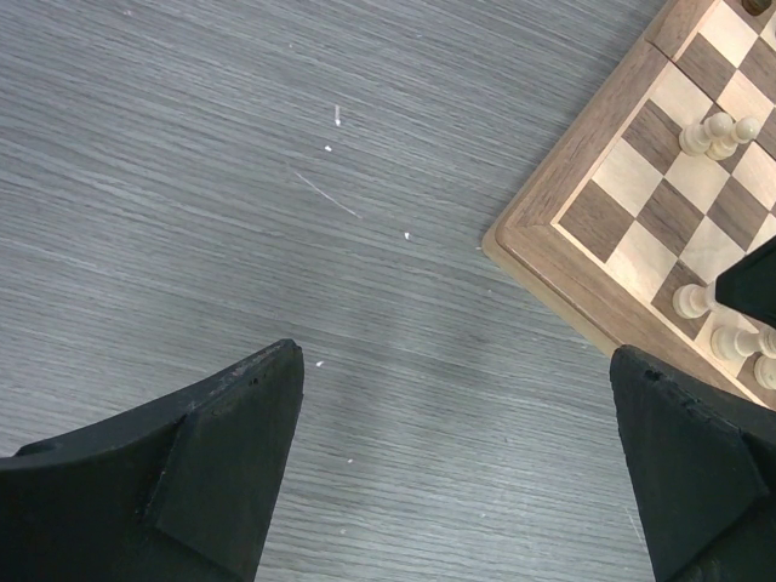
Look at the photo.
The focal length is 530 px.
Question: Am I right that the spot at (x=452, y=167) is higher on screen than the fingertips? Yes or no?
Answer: Yes.

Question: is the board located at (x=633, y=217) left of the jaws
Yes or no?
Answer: No.

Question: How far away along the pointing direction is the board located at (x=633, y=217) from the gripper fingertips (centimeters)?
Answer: 11.5 centimeters.

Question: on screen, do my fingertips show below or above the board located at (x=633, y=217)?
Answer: Below.

